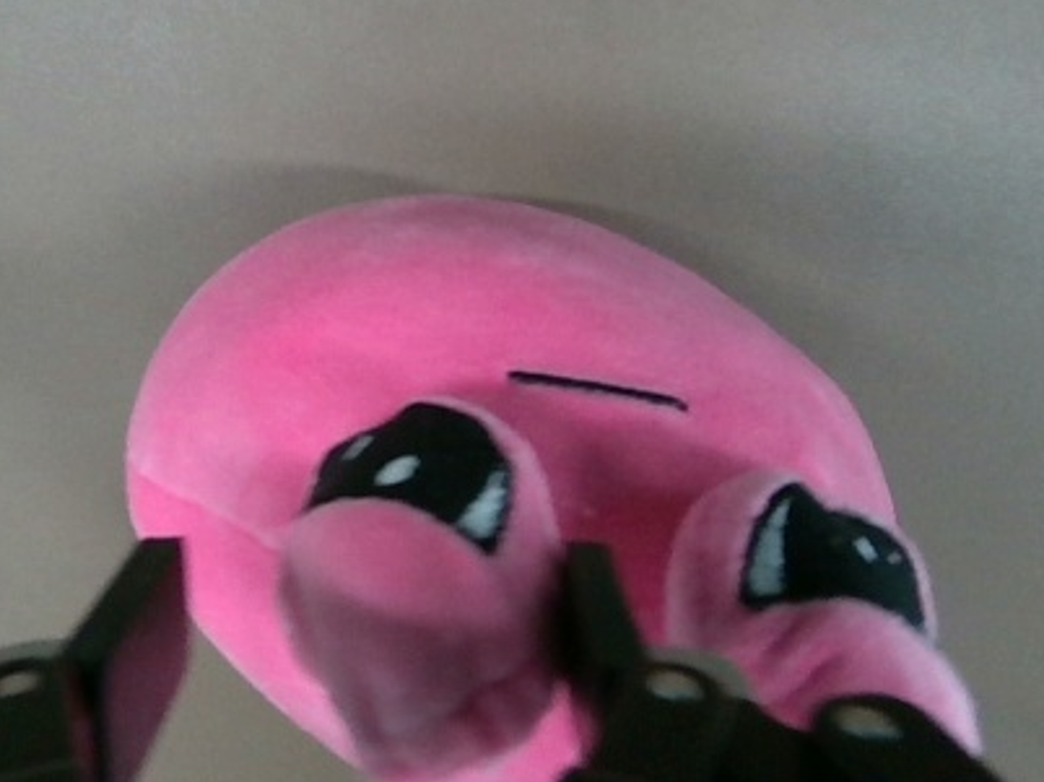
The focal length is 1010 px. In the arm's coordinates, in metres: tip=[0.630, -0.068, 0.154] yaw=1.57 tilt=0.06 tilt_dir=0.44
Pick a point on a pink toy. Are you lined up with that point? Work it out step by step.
Pink toy: at (435, 492)
Spot straight below the gripper: (370, 625)
Gap right in the image ≈ 0.011 m
Gap up in the image ≈ 0.022 m
Image right, in the arm's axes = (cos(yaw), sin(yaw)) = (cos(1.57), sin(1.57)) = (0.001, 1.000)
Image up, in the arm's axes = (-sin(yaw), cos(yaw)) = (-1.000, 0.001)
Move = gap right × image right + gap up × image up = 0.011 × (0.001, 1.000) + 0.022 × (-1.000, 0.001) = (-0.022, 0.011) m
Goal = tip + move = (0.630, -0.068) + (-0.022, 0.011) = (0.608, -0.057) m
Distance to move = √((-0.022)² + 0.011²) = 0.025 m
Lined up (within 0.02 m)? 0.025 ≥ 0.02, so no
